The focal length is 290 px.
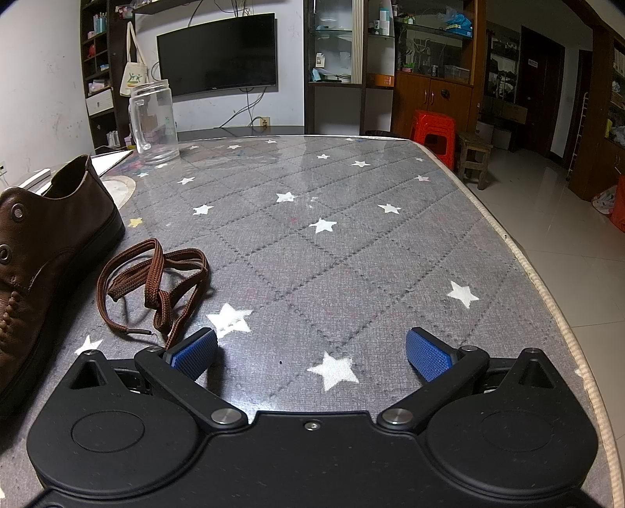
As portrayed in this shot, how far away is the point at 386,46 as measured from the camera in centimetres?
161.1

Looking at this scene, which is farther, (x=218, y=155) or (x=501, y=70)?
(x=501, y=70)

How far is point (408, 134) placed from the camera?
1.971 metres

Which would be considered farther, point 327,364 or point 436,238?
point 436,238

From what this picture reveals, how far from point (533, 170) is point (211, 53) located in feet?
11.862

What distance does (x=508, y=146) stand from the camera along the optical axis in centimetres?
301.0

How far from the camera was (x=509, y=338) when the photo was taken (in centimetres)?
14.7

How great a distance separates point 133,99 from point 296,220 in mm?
376

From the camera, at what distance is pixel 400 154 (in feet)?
1.398

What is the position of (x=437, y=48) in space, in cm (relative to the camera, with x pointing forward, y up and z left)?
(174.8, 172.3, -102.1)

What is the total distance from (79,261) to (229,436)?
21.2 centimetres

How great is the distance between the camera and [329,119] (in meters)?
2.011

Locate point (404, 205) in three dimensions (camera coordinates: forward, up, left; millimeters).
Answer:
(281, 55, -93)

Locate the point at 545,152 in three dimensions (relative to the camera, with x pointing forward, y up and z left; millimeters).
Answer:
(3050, 1573, -3448)

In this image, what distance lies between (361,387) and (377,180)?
0.852 feet

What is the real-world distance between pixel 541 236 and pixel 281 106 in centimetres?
213.9

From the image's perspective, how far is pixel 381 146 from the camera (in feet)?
1.483

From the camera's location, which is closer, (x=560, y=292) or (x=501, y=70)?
(x=560, y=292)

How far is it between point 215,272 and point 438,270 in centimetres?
16.1

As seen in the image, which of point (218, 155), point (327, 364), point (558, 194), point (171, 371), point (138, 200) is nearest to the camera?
point (171, 371)

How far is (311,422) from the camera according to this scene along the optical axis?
0.186 ft

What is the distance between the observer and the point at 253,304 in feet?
0.575

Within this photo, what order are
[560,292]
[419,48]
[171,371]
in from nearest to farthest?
[171,371] → [560,292] → [419,48]
